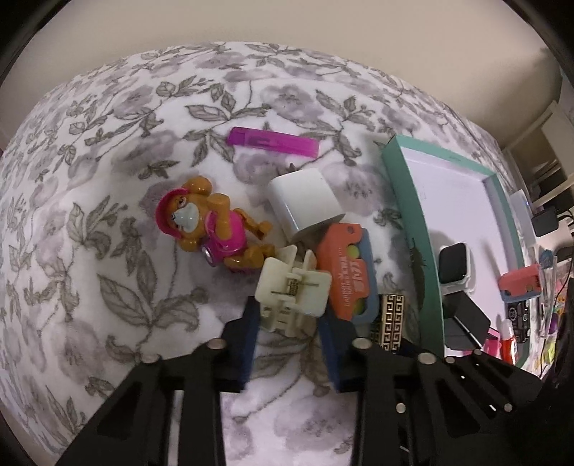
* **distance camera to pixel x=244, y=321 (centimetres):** 9.6
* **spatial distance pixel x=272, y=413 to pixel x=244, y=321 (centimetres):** 8.4
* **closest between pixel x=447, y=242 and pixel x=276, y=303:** pixel x=276, y=303
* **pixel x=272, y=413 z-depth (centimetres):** 12.0
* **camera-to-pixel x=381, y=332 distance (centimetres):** 13.3
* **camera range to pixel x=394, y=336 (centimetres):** 13.1
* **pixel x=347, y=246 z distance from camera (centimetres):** 14.3
